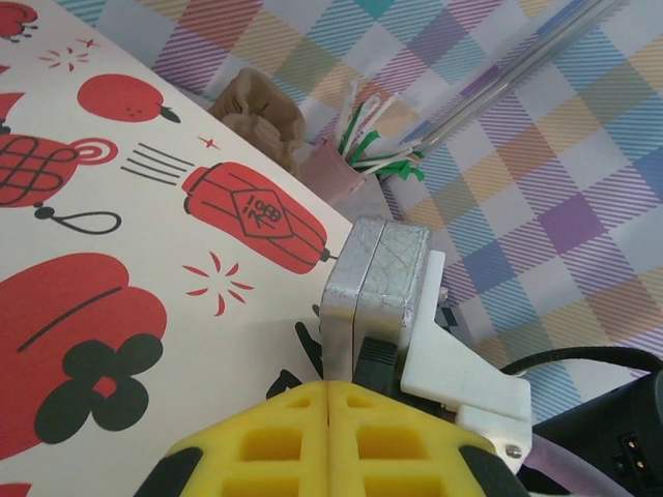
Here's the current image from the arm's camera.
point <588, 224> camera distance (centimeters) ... 73.8
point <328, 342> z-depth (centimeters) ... 11.4
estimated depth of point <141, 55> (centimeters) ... 59.9
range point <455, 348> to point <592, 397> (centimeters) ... 75.8
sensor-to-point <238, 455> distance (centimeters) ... 6.6
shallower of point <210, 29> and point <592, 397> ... point <210, 29>
